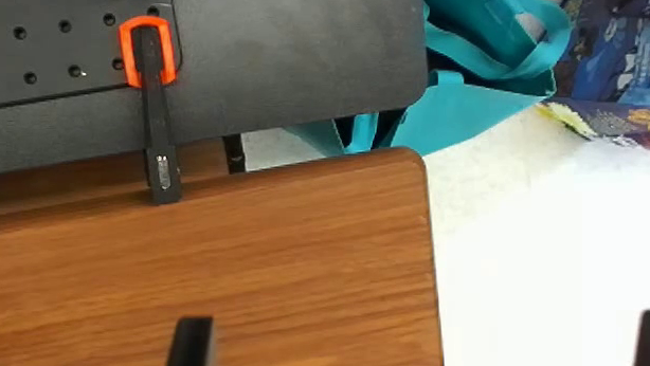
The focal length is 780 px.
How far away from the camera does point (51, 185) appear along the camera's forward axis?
511mm

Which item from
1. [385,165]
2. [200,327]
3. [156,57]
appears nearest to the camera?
[200,327]

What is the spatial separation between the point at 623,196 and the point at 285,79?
1.024 m

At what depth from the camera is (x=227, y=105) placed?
0.480 meters

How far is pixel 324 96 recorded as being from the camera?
19.40 inches

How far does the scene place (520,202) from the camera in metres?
1.320

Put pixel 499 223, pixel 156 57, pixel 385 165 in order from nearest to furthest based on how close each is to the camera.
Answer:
pixel 156 57, pixel 385 165, pixel 499 223

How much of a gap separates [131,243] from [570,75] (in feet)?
2.832

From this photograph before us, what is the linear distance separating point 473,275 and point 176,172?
94.7cm

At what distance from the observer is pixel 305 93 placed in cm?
49.0

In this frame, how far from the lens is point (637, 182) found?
4.451ft

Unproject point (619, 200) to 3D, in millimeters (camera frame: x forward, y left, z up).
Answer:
(1356, -504, -32)

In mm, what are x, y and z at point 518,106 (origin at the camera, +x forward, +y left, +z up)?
(1033, -250, 98)

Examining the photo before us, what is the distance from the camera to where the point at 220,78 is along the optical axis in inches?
18.75

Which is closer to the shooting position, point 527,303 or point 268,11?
point 268,11

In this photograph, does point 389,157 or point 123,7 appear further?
point 389,157

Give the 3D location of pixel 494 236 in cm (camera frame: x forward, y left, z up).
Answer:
(132.1, -28.6, -9.2)

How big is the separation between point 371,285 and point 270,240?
0.238 ft

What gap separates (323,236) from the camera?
48.4cm

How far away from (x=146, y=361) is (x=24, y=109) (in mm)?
168

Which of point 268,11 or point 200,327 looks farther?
point 268,11

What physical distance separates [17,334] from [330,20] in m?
0.269

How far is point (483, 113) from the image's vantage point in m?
1.046
